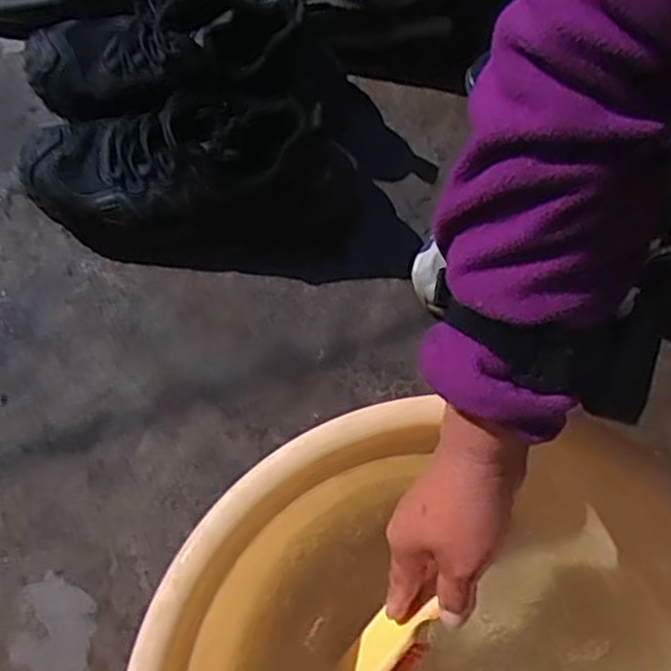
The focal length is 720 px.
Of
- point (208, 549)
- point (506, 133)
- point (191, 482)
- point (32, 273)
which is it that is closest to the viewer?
point (506, 133)

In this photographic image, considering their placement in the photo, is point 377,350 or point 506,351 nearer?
point 506,351

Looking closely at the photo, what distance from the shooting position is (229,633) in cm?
52.6

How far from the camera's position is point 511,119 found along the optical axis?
302 mm

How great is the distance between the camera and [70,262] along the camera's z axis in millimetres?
677

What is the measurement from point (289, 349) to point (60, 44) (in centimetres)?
36.1

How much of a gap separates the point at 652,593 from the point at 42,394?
1.704 feet

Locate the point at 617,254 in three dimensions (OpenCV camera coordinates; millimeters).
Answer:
(129, -37, 331)

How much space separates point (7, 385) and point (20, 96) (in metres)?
0.313

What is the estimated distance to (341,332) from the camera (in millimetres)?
644

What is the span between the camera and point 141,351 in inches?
25.52

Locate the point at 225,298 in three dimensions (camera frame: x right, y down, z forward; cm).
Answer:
(-10.0, -3.3, 65.9)

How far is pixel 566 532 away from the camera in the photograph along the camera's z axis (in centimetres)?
54.7

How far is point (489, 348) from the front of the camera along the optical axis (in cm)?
35.3

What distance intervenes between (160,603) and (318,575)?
5.56 inches

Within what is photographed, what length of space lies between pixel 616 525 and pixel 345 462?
7.76 inches

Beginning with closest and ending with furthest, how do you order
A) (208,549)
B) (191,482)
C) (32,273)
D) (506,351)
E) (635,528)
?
(506,351) → (208,549) → (635,528) → (191,482) → (32,273)

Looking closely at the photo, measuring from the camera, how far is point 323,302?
2.150 feet

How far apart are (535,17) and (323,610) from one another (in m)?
0.423

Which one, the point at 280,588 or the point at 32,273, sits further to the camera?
the point at 32,273

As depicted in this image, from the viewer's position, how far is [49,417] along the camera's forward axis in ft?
2.067

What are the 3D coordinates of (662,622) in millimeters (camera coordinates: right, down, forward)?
(231, 203, 513)

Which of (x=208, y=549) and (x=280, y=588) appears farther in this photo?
(x=280, y=588)
